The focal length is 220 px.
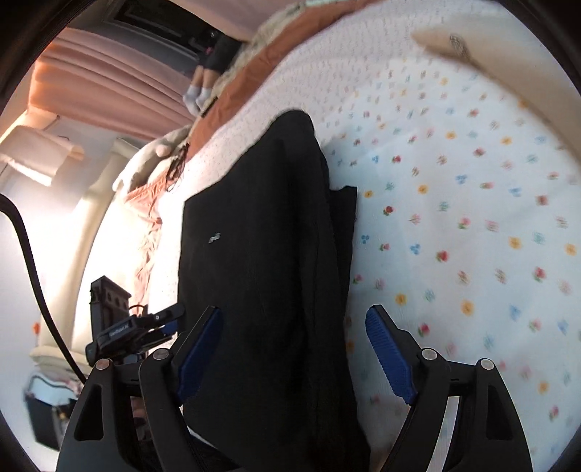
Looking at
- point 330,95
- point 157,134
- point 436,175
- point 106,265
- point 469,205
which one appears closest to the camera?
point 469,205

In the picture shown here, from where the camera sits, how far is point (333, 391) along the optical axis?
106 millimetres

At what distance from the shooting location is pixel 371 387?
0.404 feet

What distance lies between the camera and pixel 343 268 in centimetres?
16.4

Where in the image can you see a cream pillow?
[508, 55]

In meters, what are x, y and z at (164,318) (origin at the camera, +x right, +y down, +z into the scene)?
(-0.161, 0.085, 0.237)

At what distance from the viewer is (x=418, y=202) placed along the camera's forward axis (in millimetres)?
141

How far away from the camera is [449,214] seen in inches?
4.74

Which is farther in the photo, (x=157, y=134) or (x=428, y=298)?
(x=157, y=134)

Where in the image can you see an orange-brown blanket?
[254, 73]

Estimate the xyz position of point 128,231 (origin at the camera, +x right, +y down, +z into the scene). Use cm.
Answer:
(-110.9, -12.3, 119.4)

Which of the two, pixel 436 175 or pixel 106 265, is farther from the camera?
pixel 106 265

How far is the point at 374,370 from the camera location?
12.7 cm

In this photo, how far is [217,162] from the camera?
0.593 meters

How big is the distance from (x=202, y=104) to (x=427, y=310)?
63.05 inches

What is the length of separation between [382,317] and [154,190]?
4.077 feet

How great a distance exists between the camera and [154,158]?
3.490 ft

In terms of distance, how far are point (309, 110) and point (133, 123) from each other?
186.5 cm

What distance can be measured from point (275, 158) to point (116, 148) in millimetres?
2151
